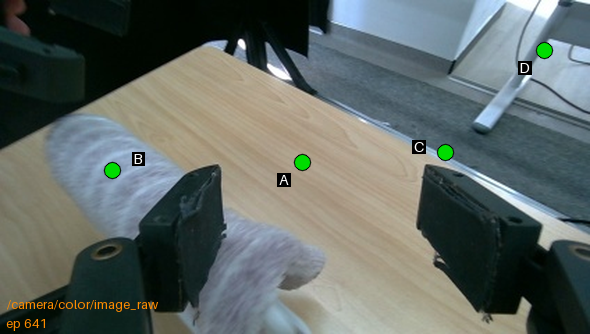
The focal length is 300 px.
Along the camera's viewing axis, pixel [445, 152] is 118.9 cm out.
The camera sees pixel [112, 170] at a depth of 13.0 cm.
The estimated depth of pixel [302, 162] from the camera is 37.9 cm.
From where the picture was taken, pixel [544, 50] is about 158.3 cm away.
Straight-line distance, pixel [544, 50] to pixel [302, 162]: 187.9 cm.
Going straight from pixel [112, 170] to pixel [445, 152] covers 125.8 cm.
